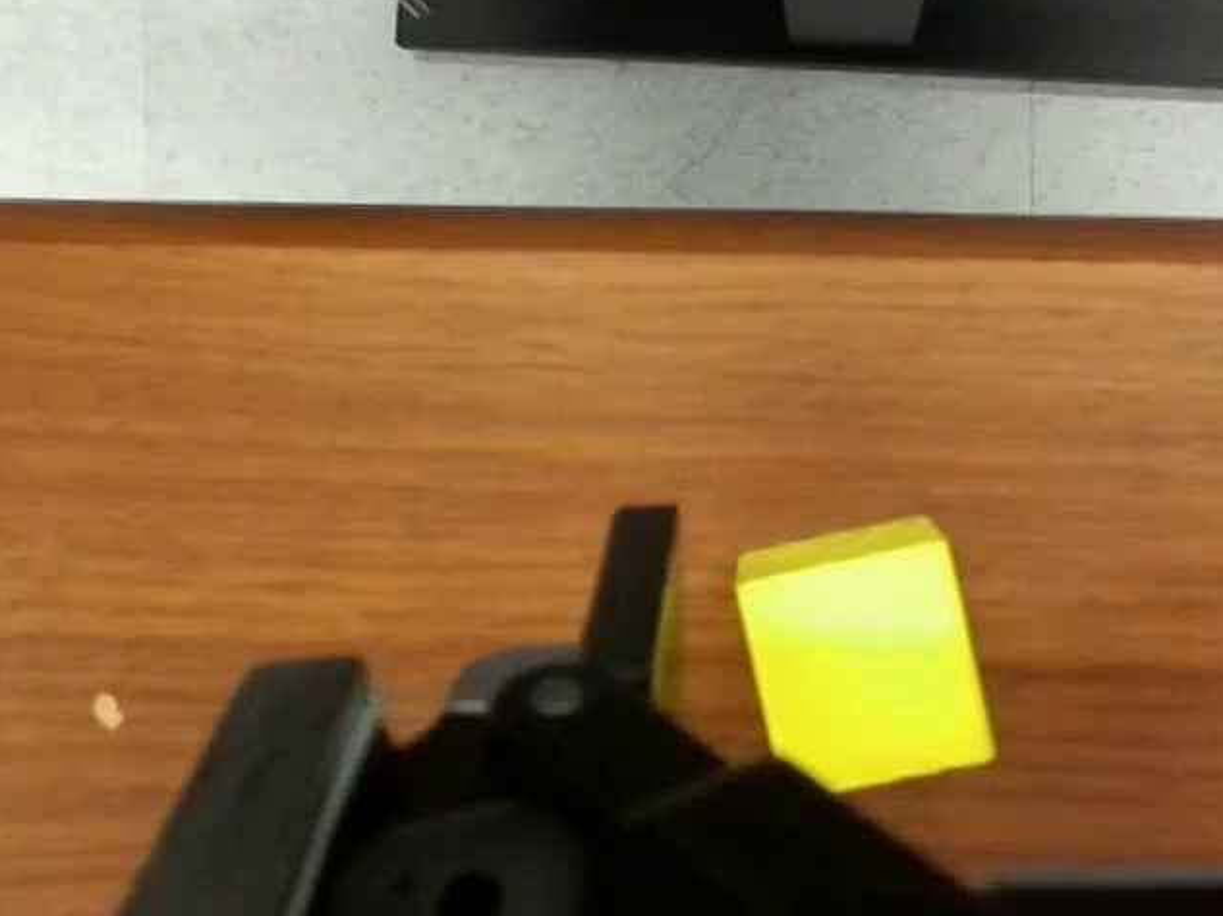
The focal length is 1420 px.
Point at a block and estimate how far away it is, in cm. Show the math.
Position in the image: (868, 669)
Opposite edges: (834, 531), (889, 784)
Span in pixels = √((889 - 834)² + (784 - 531)²) = 259 px
Real span ≈ 3.8 cm
Depth = focal length × real span / span in pixels = 1420 × 3.8 / 259 = 20.8 cm
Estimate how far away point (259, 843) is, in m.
0.097
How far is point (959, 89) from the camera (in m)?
0.964
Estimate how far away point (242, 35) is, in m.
0.985
